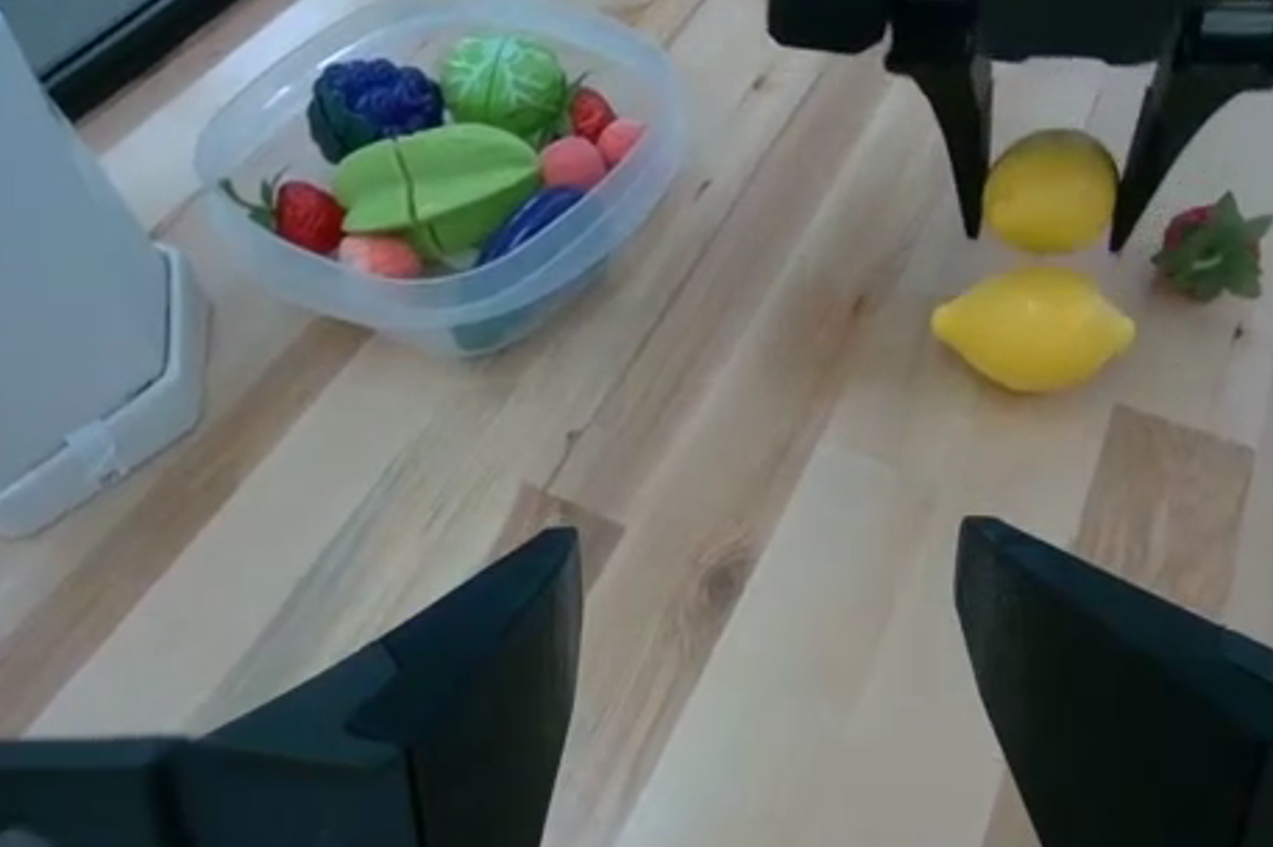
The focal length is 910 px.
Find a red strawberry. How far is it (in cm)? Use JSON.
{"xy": [1215, 246], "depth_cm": 32.6}
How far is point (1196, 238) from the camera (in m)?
0.328
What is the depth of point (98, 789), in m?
0.035
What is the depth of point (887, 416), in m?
0.317
